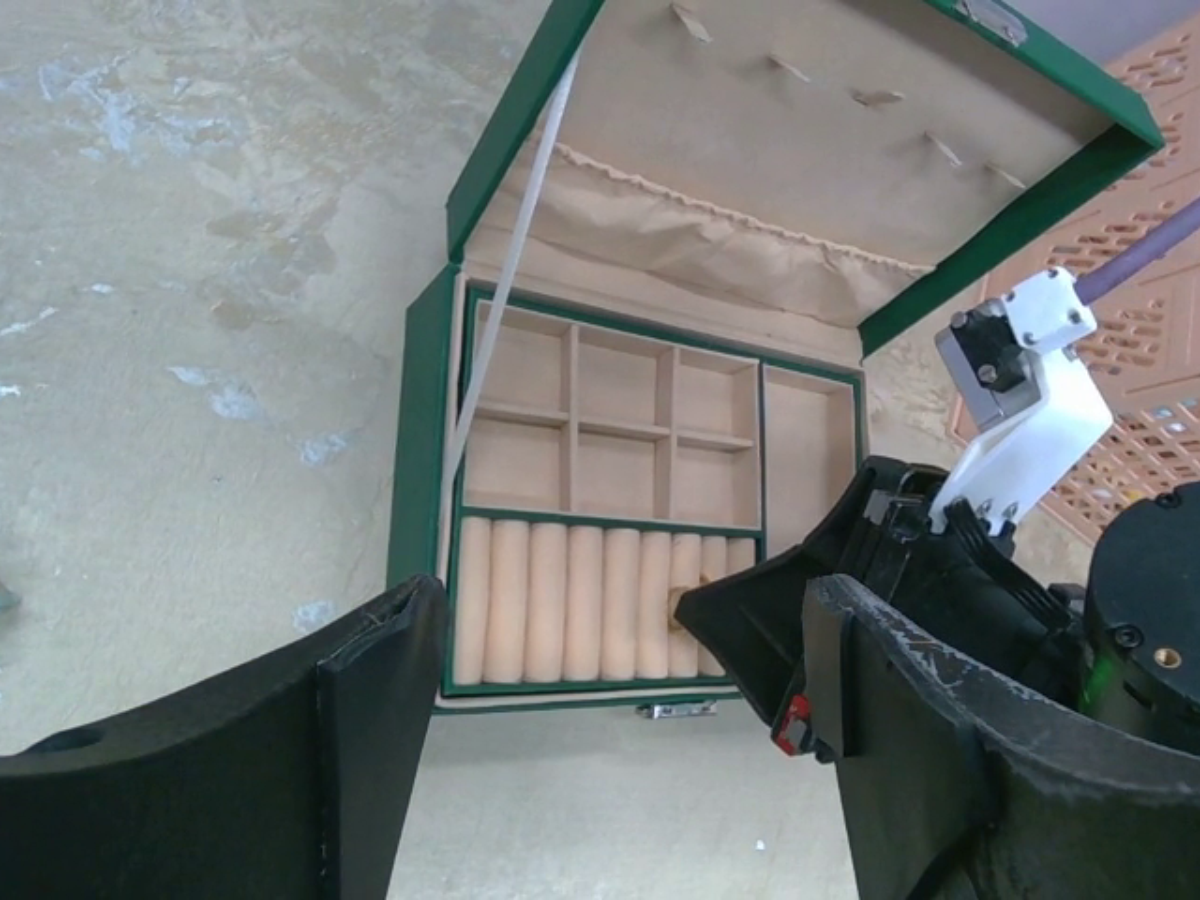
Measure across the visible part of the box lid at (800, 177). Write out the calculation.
Actual span ≈ 26.2 cm
Edge pixels: (462, 177), (1118, 177)
Span in pixels = 1118 - 462 = 656 px
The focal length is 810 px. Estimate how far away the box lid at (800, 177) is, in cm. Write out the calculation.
Depth = focal length * actual span / span in pixels = 810 * 26.2 / 656 = 32.4 cm
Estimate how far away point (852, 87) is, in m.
0.285
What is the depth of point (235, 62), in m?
0.336
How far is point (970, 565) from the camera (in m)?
0.245
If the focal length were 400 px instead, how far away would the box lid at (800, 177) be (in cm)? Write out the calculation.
Depth = focal length * actual span / span in pixels = 400 * 26.2 / 656 = 16.0 cm
